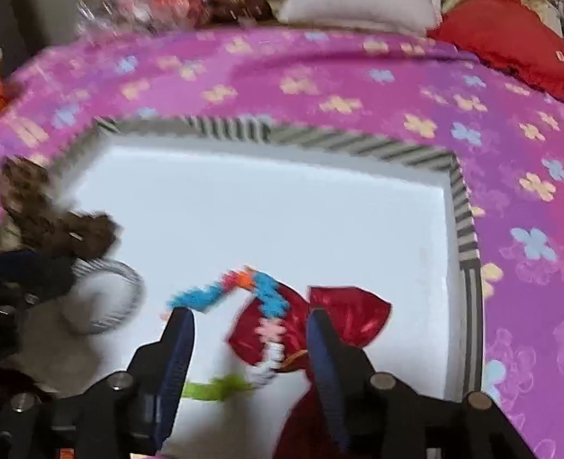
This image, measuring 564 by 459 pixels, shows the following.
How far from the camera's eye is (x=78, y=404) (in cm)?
6.4

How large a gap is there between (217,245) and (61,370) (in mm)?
129

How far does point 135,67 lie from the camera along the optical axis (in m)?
0.50

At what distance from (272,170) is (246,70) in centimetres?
21.7

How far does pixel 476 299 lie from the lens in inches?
5.64

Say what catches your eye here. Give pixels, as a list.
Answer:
- beaded bracelet [262, 295]

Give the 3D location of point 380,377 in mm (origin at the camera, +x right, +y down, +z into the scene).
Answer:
(26, 38, 79)

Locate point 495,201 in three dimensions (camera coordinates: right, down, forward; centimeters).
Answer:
(17.7, -2.3, 23.5)

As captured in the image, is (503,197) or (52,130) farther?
(52,130)

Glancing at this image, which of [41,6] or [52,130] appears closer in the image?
[52,130]

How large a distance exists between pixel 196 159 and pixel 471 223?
221 mm

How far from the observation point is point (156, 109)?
0.36 metres

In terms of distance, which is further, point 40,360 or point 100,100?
point 100,100

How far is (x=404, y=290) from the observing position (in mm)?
186

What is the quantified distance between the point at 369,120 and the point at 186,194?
0.20 metres

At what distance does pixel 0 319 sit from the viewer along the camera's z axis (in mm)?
90

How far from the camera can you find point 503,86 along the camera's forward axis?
398mm

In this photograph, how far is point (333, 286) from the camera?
0.17 m
